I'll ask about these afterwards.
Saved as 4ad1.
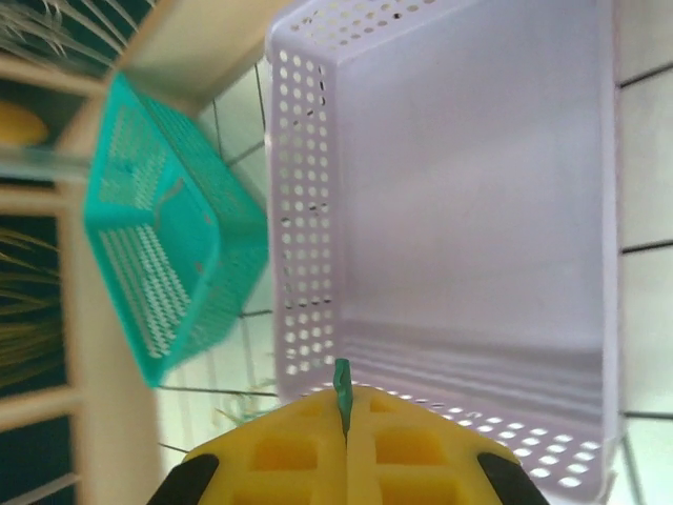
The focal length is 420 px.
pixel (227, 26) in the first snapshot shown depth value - 0.486m
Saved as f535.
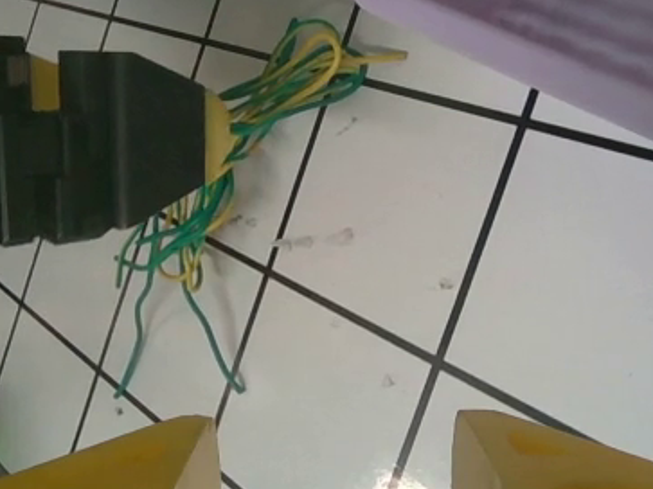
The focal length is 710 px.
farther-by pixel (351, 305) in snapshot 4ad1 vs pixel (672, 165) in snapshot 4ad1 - 0.169m
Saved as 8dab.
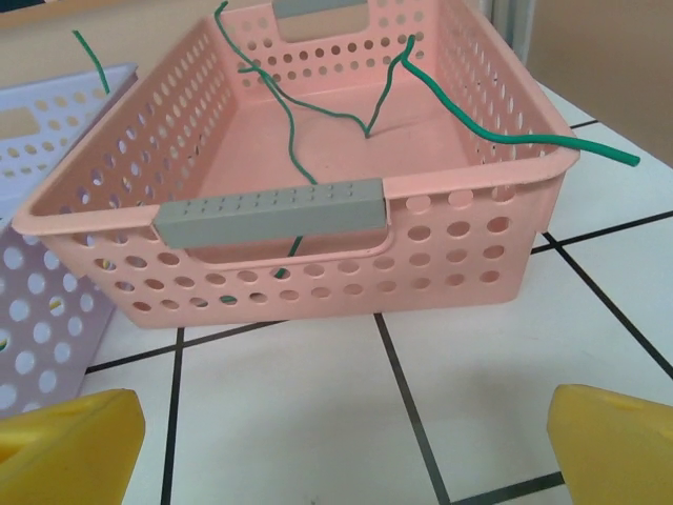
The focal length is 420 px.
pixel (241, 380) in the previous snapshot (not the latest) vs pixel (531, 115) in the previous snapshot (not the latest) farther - pixel (241, 380) in the previous snapshot (not the latest)
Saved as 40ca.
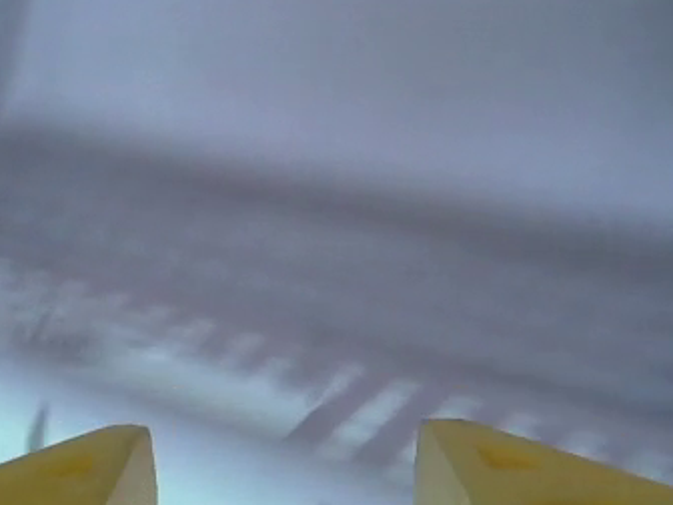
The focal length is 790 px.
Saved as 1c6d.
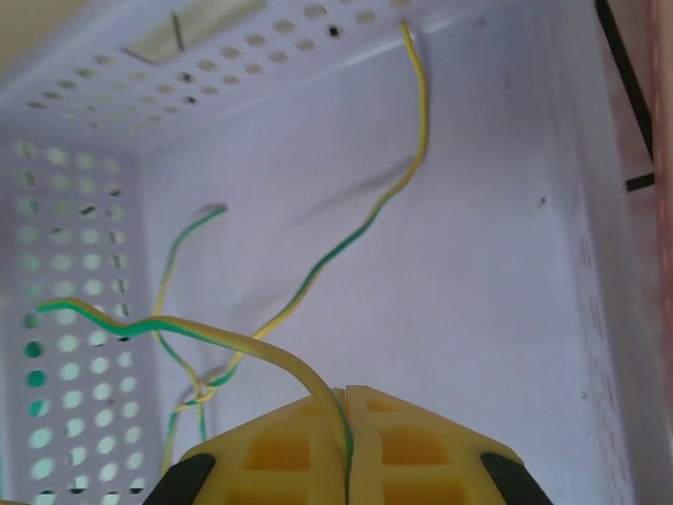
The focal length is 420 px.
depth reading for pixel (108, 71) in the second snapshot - 0.223m
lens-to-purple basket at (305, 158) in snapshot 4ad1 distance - 0.385m
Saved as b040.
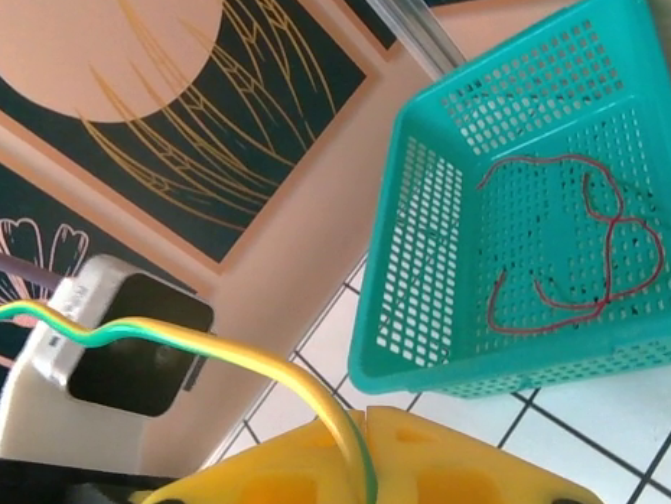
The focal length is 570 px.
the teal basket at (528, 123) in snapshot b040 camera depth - 0.592m
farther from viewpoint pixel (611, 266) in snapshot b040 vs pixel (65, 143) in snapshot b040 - pixel (65, 143) in snapshot b040
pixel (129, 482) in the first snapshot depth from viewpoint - 0.751m
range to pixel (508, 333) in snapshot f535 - 0.270m
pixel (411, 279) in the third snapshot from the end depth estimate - 0.229m
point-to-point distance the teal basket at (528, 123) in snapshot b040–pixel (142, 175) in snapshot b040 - 0.429m
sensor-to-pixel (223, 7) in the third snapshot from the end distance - 0.248m
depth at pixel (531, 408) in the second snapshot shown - 0.261m
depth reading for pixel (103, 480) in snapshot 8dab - 0.080m
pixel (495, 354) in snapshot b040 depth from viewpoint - 0.354m
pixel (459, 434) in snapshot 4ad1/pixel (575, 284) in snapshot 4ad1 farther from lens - pixel (575, 284) in snapshot 4ad1
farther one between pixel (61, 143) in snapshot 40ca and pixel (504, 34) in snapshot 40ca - pixel (61, 143) in snapshot 40ca
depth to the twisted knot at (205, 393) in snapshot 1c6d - 0.239m
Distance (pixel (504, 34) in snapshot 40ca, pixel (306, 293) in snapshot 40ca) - 0.094m
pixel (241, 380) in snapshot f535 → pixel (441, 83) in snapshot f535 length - 0.169m
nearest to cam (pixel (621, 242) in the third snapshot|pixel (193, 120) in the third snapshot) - pixel (621, 242) in the third snapshot
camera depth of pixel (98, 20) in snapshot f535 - 0.460m
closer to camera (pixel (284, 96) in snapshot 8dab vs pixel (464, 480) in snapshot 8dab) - pixel (464, 480) in snapshot 8dab
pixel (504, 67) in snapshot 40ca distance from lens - 0.223m
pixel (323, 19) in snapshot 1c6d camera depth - 0.170m
